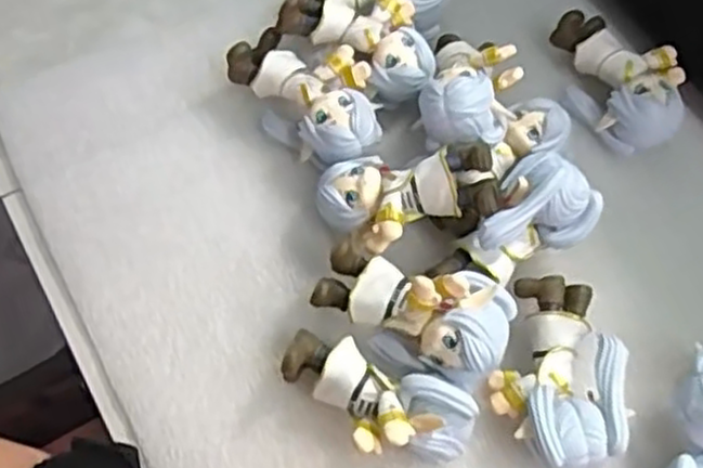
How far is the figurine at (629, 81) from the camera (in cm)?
32.0
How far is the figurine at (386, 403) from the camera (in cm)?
25.2
